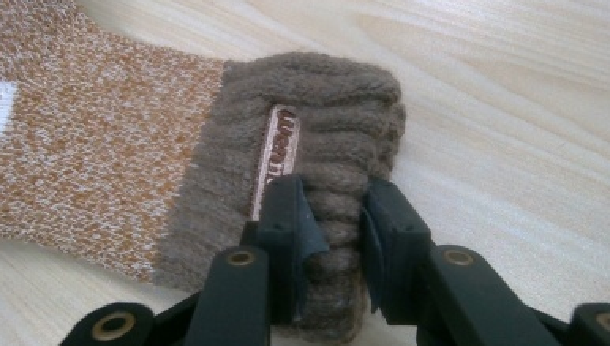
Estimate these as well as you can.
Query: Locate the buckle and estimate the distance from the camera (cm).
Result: Not in this picture.
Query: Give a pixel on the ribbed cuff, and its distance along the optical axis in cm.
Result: (334, 149), 9.0 centimeters
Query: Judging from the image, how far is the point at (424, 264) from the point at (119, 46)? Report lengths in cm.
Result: 14.9 centimeters.
